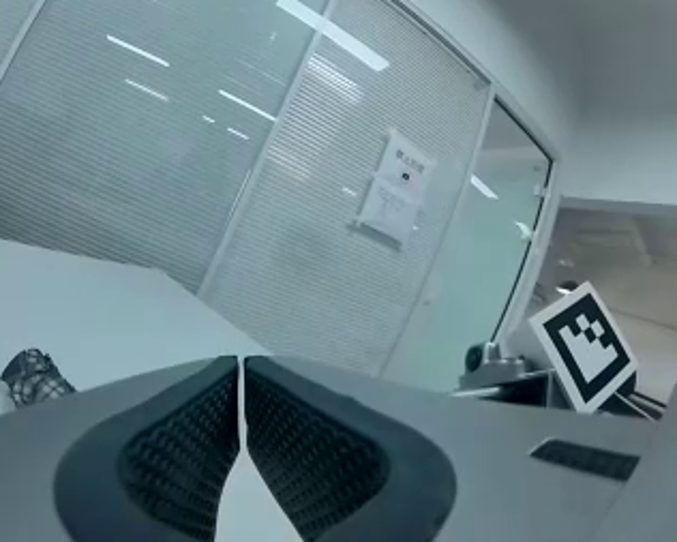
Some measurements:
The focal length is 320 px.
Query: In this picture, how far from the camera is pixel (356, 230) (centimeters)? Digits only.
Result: 148.7
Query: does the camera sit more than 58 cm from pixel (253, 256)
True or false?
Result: true
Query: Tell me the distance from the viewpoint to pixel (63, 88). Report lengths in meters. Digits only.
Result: 0.716
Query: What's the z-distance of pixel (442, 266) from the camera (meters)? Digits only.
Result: 1.839
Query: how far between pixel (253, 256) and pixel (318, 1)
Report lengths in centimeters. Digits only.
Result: 115.1
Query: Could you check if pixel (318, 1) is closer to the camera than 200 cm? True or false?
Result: true
